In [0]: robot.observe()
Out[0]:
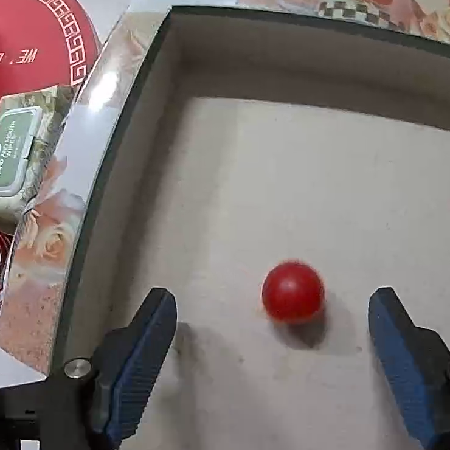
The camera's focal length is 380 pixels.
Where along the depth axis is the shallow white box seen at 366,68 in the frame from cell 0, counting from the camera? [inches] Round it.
6
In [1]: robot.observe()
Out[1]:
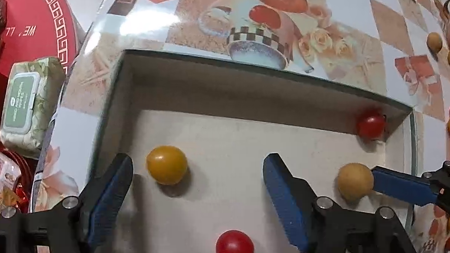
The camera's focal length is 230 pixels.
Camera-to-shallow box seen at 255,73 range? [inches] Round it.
5
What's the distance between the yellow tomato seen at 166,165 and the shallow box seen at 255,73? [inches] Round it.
3
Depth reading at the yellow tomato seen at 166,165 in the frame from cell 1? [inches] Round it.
5
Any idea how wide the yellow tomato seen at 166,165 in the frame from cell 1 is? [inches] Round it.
1
